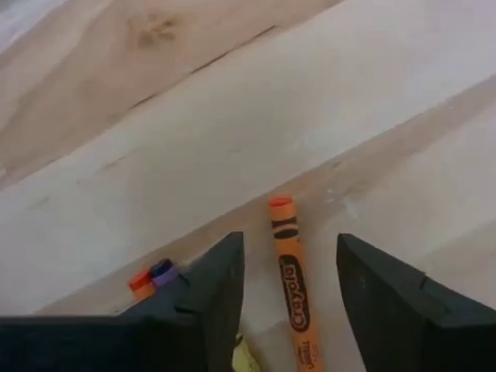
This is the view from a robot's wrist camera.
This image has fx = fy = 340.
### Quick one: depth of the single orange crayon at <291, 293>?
The camera is 11.4 centimeters from the single orange crayon at <291, 293>.

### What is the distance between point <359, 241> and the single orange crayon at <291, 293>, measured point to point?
approx 3.2 centimeters

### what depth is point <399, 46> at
Point <399, 46> sits about 10.7 centimeters away.

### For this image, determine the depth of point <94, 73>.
Estimated at 11.1 centimeters.

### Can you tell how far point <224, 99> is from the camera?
Its depth is about 11.1 centimeters.

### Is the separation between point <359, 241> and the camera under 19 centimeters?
Yes.

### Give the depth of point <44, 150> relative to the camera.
Its depth is about 11.6 centimeters.

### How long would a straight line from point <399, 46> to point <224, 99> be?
approx 6.0 centimeters

